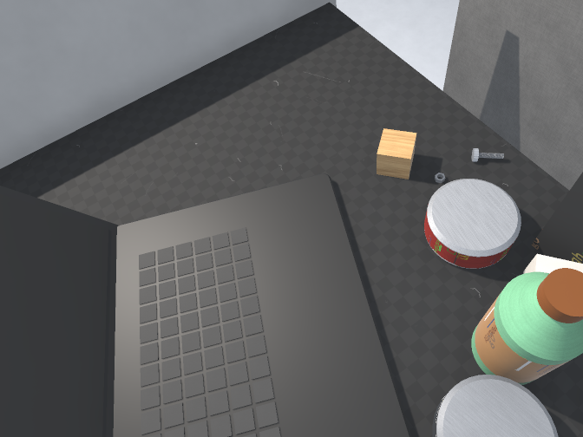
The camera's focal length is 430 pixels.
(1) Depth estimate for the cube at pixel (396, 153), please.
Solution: The cube at pixel (396, 153) sits 43.0 cm from the camera.
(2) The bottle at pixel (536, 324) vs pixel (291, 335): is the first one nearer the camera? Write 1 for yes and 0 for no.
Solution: 1
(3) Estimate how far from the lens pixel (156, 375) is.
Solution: From the viewpoint of this photo, pixel (156, 375) is 38.0 cm away.
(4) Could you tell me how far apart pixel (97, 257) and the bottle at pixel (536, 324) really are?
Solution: The 3D distance between pixel (97, 257) and the bottle at pixel (536, 324) comes to 38.6 cm.
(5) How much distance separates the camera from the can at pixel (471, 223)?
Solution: The distance between the lens and the can at pixel (471, 223) is 37.7 cm.
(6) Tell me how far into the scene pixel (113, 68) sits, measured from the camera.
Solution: The camera's distance to pixel (113, 68) comes out to 54.3 cm.
